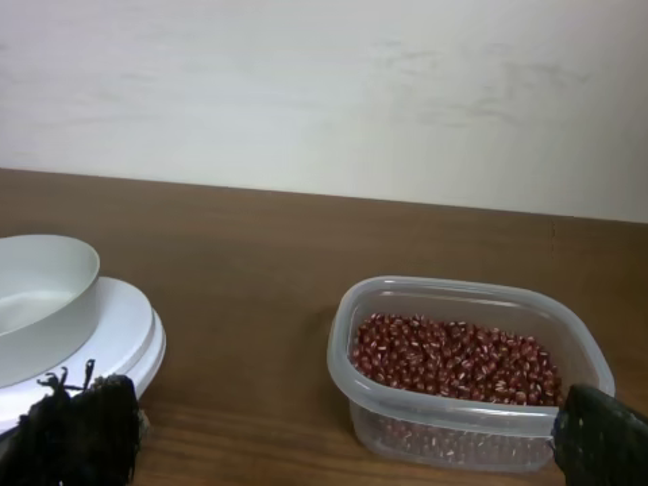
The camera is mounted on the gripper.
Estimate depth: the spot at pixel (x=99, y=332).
12.2 in
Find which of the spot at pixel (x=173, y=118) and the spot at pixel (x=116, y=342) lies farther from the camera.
The spot at pixel (x=173, y=118)
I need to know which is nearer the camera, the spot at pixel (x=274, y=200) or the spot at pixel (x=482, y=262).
The spot at pixel (x=482, y=262)
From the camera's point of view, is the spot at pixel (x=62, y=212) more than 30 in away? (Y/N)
N
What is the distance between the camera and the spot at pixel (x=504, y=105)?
21.2 in
